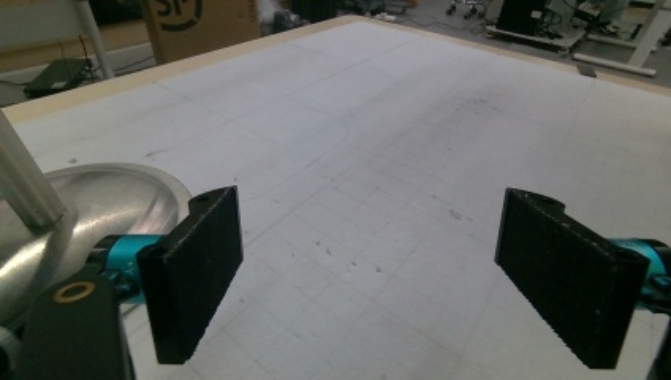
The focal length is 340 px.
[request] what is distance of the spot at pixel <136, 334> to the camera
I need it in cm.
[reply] approximately 16.1 centimetres
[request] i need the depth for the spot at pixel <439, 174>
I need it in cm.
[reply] approximately 27.0 centimetres
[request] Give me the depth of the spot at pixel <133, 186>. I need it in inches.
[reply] approximately 9.3 inches
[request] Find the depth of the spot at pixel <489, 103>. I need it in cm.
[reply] approximately 37.7 centimetres
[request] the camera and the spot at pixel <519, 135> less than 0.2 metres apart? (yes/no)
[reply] no
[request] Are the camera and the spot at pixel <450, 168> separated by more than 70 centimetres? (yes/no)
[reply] no
